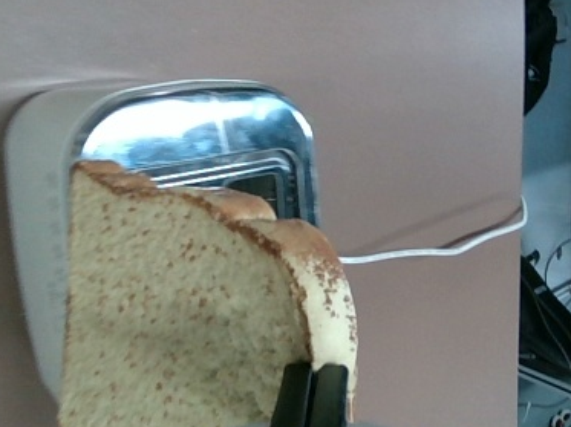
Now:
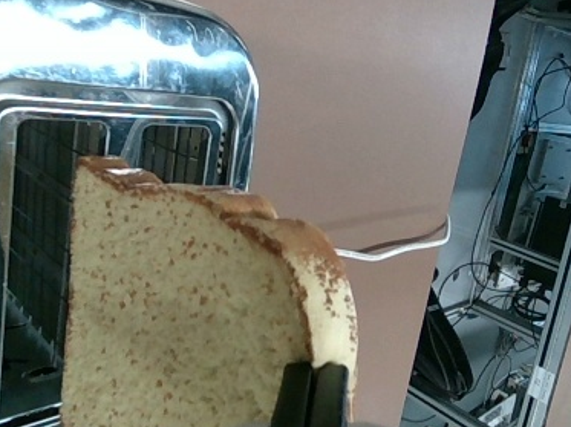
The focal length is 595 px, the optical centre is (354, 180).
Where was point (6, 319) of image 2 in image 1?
hidden
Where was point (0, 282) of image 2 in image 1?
hidden
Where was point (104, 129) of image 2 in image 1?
hidden
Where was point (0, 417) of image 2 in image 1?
hidden
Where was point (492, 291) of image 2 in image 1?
out of view
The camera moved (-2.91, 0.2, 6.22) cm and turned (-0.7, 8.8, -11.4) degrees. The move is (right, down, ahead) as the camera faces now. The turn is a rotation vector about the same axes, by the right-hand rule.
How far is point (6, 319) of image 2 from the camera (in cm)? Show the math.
Same point in image 1: hidden, so can't triangulate
Depth ≈ 25.1 cm
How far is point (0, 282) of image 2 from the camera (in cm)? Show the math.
Same point in image 1: hidden, so can't triangulate
Depth ≈ 23.7 cm
